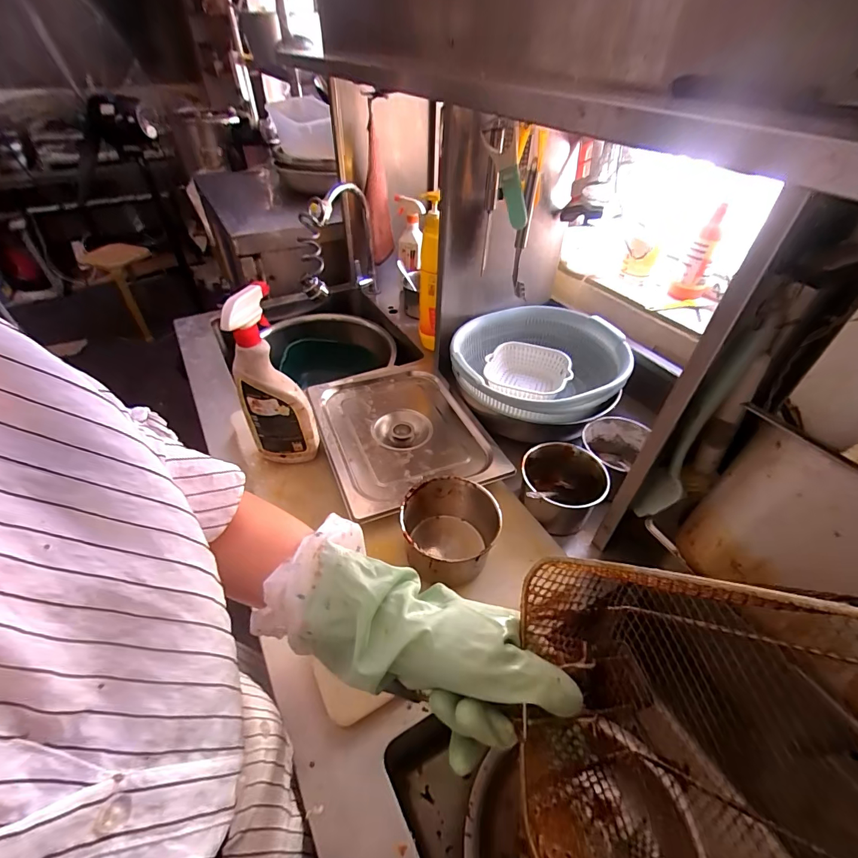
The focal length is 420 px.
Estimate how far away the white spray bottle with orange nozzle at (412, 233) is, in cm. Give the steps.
Edges: (409, 196), (411, 272)
Real span ≈ 19.9 cm
Apparent span = sqrt((411 - 409)^2 + (272 - 196)^2) = 76 px
Distance = focal length * real span / apparent span = 420 * 19.9 / 76 = 110.0 cm
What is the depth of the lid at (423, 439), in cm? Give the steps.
Edges: (348, 513), (511, 463)
Real span ≈ 29.4 cm
Apparent span = sqrt((511 - 348)^2 + (513 - 463)^2) = 170 px
Distance = focal length * real span / apparent span = 420 * 29.4 / 170 = 72.6 cm
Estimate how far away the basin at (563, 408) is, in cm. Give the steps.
Edges: (452, 369), (633, 369)
Real span ≈ 34.0 cm
Apparent span = 633 - 452 = 181 px
Distance = focal length * real span / apparent span = 420 * 34.0 / 181 = 78.9 cm
